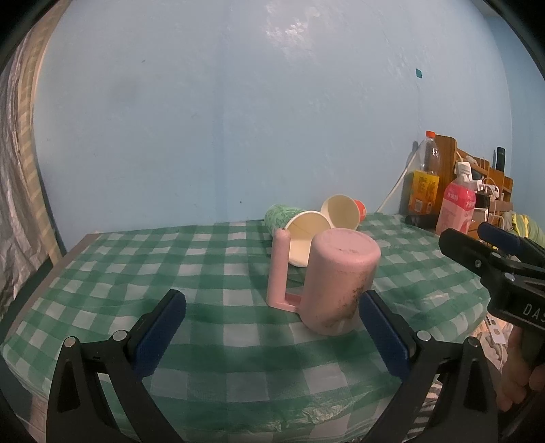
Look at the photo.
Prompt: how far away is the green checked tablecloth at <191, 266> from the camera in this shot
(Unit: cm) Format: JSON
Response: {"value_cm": 29.7}

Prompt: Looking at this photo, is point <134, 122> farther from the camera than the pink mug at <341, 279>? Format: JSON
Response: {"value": true}

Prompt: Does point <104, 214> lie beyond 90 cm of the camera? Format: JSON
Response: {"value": false}

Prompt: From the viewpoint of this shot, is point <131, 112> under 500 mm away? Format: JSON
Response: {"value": true}

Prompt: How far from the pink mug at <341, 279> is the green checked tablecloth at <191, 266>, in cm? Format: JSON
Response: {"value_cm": 22.3}

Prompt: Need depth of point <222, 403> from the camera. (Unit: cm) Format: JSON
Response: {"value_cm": 12.1}

